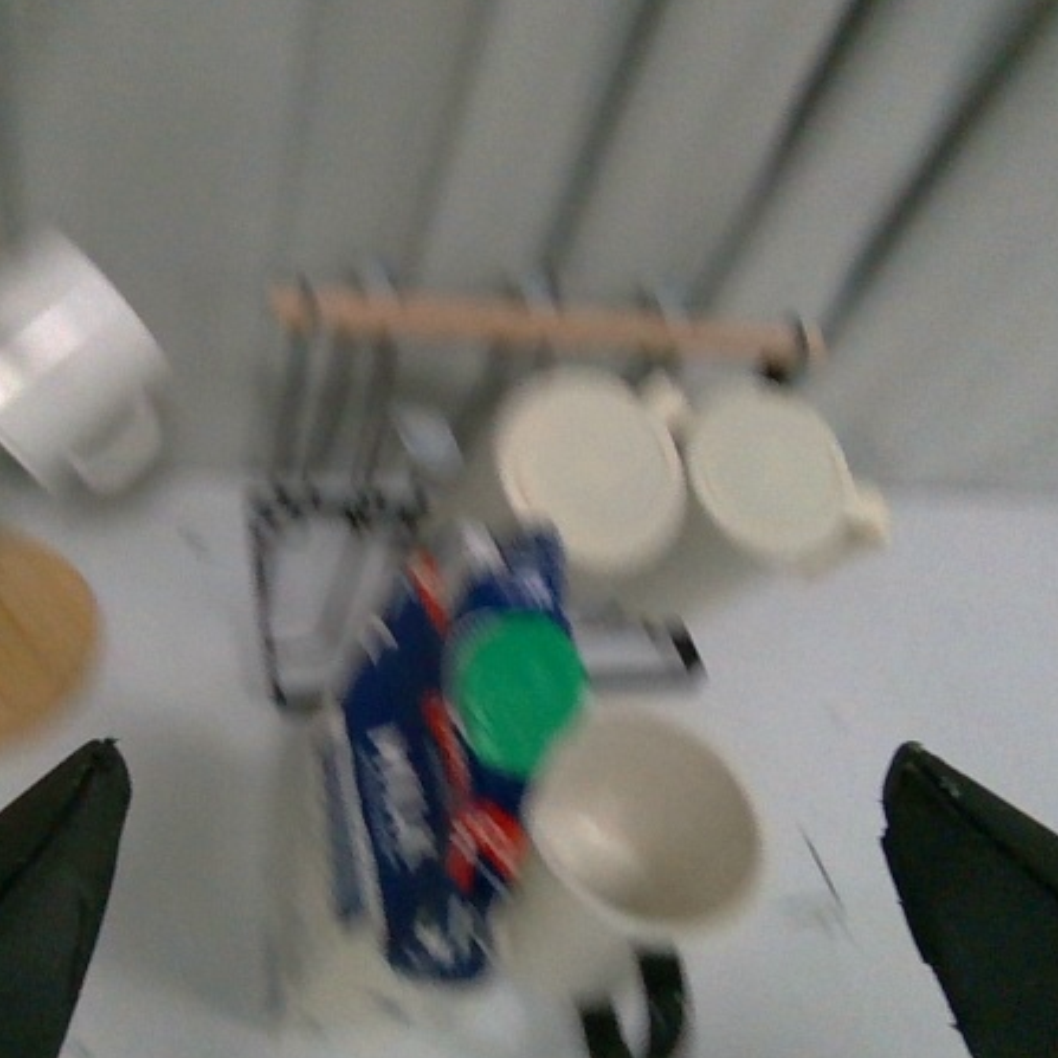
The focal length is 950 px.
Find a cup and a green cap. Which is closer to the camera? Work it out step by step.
Cup: pixel (39, 346), depth ≈ 32.5 cm
Green cap: pixel (519, 673), depth ≈ 21.4 cm
Depths: 21.4 < 32.5
Closer: green cap
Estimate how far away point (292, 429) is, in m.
0.487
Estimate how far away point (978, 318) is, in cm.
49.9
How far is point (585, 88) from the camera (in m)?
0.371
